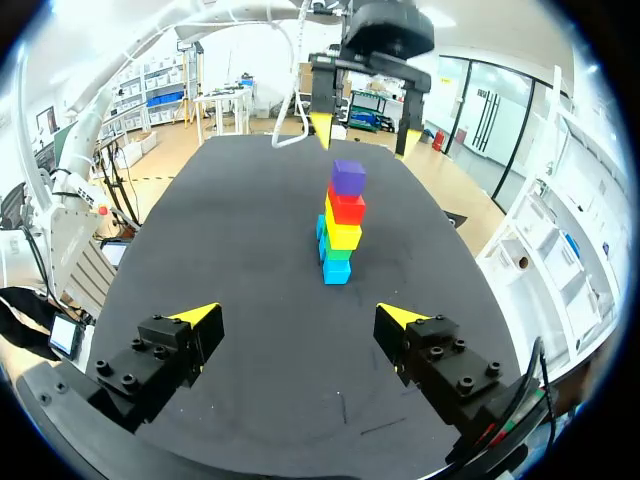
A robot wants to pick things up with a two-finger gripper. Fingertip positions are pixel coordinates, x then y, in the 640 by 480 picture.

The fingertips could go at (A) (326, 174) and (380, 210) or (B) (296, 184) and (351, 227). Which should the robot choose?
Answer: A

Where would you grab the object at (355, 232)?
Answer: [[324, 194], [369, 197]]

